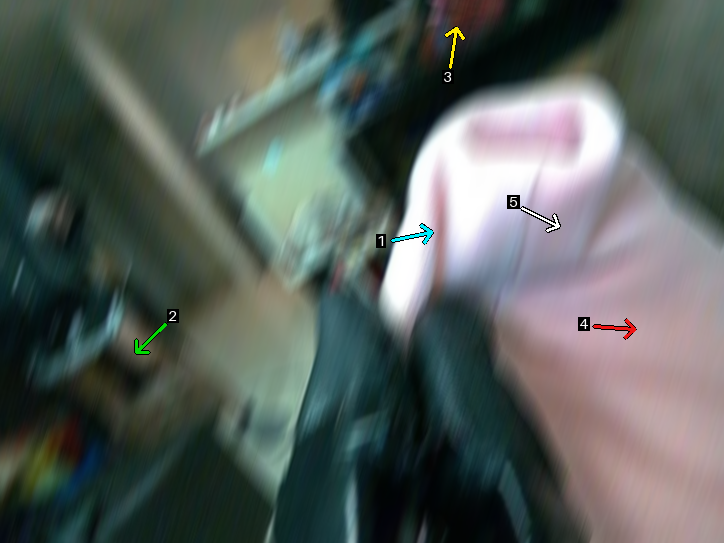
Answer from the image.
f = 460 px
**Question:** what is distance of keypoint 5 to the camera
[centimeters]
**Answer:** 9.2

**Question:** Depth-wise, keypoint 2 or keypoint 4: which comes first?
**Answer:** keypoint 4

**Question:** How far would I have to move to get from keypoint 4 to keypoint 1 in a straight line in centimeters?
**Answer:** 5.4

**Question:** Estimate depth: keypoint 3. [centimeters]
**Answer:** 139.2

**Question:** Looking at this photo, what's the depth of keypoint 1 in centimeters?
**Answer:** 9.0

